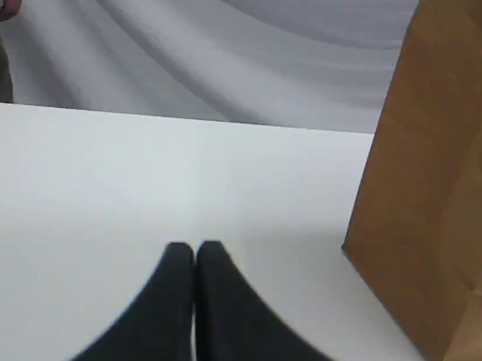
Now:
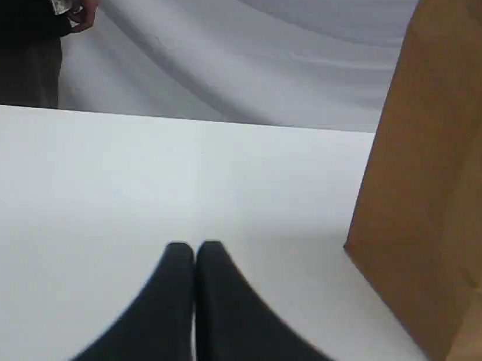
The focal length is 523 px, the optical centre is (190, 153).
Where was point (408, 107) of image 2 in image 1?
[407, 109]
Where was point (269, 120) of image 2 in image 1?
[268, 120]
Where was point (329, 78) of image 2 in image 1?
[327, 78]
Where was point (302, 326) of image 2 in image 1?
[300, 326]
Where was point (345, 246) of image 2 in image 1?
[343, 246]
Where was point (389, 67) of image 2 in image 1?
[388, 68]
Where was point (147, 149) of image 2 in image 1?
[145, 148]
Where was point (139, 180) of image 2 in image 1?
[137, 179]
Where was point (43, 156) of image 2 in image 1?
[40, 155]
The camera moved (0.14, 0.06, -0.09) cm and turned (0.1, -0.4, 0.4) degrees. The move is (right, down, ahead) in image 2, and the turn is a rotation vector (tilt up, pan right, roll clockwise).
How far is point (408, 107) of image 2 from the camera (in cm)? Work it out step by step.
In image 1: (407, 109)
Lens distortion: small
With the camera's turn undone = (407, 109) rotated by (-0.1, 0.4, -0.4) degrees = (411, 108)
Disparity in x = 411 - 408 = 3 px, too small to triangulate
Depth by eye ≈ 40.1 cm
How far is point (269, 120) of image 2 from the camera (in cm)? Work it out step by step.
In image 1: (268, 120)
Lens distortion: small
With the camera's turn undone = (268, 120) rotated by (-0.1, 0.4, -0.4) degrees = (271, 120)
Disparity in x = 271 - 269 = 2 px, too small to triangulate
Depth by eye ≈ 134.0 cm
